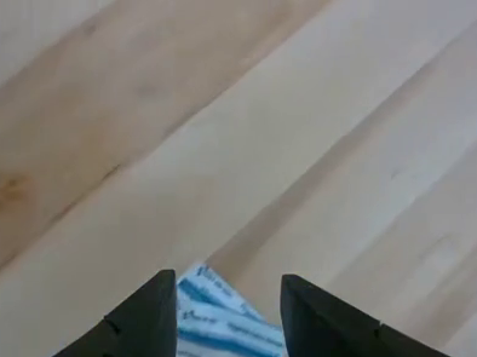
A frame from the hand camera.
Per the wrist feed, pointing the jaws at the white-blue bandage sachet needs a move down.
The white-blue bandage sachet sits 0.160 metres from the camera.
